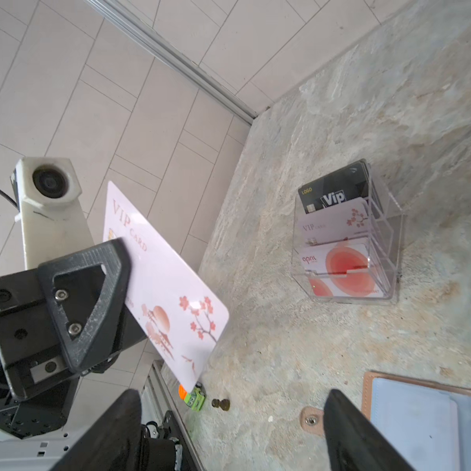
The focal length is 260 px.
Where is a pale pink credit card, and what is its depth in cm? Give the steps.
Pixel: (165, 294)
Edges: (107, 192), (208, 359)
Apparent span = √((208 − 107)² + (359 − 192)²) = 195 px
Actual span ≈ 10.0 cm
Distance = focal length × actual span ÷ apparent span = 260 × 10.0 ÷ 195 = 13.3 cm
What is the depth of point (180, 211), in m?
0.77
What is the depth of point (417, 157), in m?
0.29
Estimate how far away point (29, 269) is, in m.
0.19
